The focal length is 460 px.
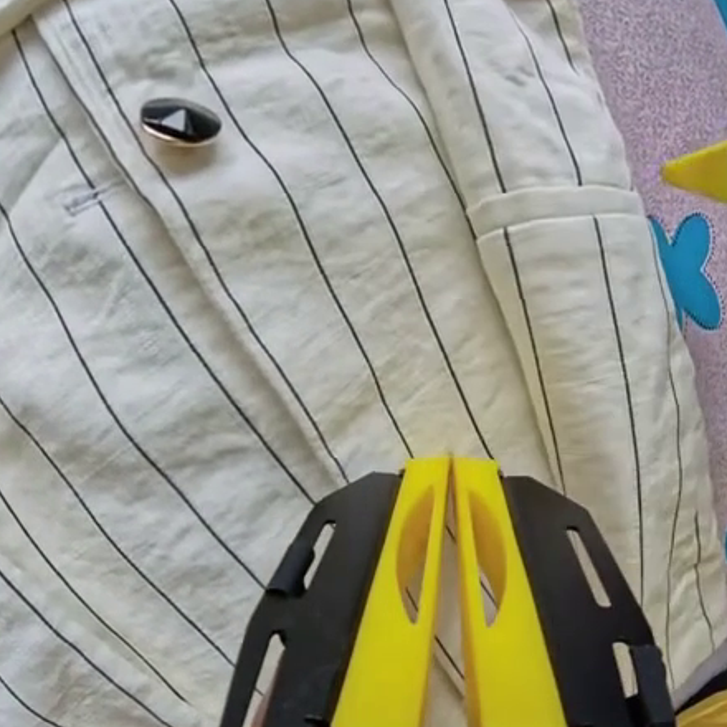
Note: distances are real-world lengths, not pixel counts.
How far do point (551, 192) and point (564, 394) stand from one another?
0.074 meters

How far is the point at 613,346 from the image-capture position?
0.522 feet

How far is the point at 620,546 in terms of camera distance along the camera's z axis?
0.541 feet

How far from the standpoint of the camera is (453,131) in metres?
0.159

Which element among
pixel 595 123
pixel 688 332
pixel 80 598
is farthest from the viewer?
pixel 688 332

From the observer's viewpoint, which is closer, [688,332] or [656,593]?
[656,593]

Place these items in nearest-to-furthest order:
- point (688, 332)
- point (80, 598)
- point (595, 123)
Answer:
point (80, 598)
point (595, 123)
point (688, 332)

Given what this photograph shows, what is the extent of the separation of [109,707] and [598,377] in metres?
0.211

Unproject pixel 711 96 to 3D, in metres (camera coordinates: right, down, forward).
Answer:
(0.210, -0.189, 0.227)

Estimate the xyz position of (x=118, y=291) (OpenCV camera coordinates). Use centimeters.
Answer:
(-7.2, -2.4, 12.9)

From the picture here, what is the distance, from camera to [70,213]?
0.421 ft

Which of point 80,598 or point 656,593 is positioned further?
point 656,593

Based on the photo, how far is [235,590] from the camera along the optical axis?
136mm

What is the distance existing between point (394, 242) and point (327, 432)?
66mm

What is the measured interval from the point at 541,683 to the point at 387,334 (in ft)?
0.380

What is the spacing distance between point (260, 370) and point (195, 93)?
0.297ft

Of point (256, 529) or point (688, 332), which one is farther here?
point (688, 332)

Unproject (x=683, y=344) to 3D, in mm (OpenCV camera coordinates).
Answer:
(142, -15, 179)

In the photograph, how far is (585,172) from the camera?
0.509ft

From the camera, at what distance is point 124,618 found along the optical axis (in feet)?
0.432

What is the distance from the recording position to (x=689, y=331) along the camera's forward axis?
0.213m

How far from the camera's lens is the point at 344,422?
14.5cm

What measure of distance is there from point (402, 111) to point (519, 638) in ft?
0.543
